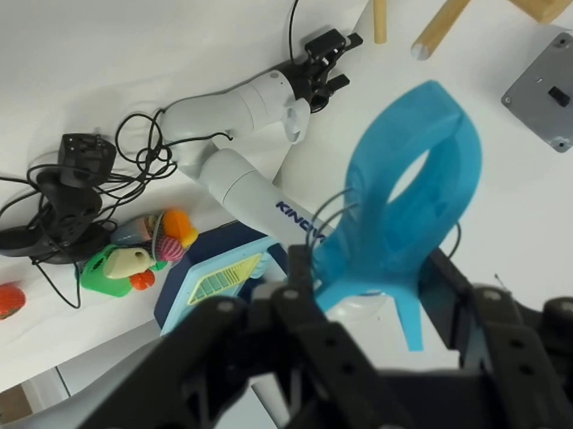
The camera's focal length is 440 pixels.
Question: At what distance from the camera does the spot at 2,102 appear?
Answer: About 47 centimeters from the camera.

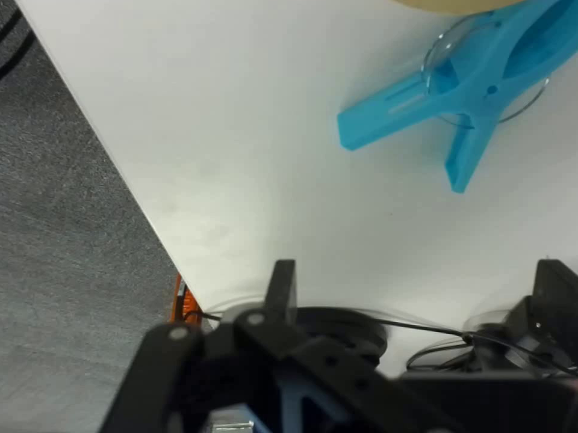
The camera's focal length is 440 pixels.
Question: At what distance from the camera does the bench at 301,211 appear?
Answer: About 29 centimeters from the camera.

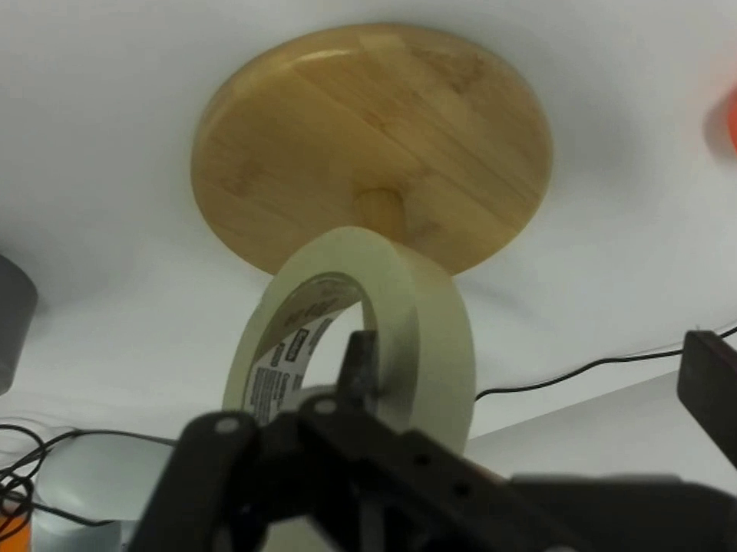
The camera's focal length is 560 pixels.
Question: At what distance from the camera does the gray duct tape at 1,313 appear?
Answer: About 29 centimeters from the camera.

